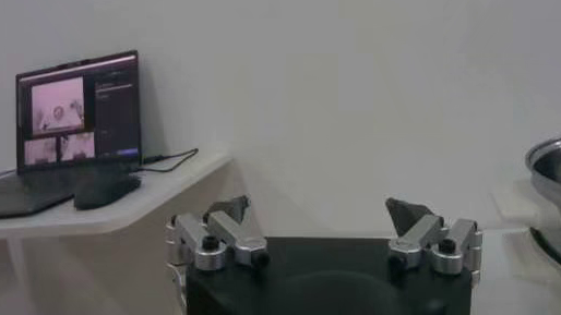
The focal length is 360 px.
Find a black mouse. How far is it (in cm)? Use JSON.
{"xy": [98, 193], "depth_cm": 51.4}
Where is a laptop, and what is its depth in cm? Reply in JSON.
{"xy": [79, 122], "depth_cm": 82.4}
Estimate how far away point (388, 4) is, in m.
0.681
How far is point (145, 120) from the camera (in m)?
0.843
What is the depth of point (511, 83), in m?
0.638
